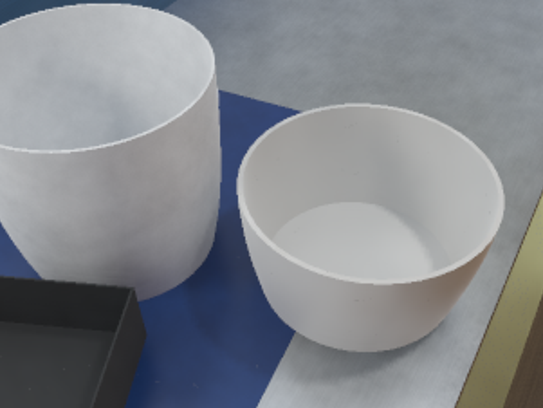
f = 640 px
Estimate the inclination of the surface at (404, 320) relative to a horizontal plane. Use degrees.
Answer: 81°
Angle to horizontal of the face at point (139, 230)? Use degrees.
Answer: 87°
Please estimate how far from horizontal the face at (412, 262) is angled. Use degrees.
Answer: 0°
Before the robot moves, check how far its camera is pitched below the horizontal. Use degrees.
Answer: 44°
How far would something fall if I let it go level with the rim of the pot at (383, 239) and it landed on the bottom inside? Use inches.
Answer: 4.9 in
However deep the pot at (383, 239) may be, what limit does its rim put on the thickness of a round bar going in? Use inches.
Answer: 9.4 in
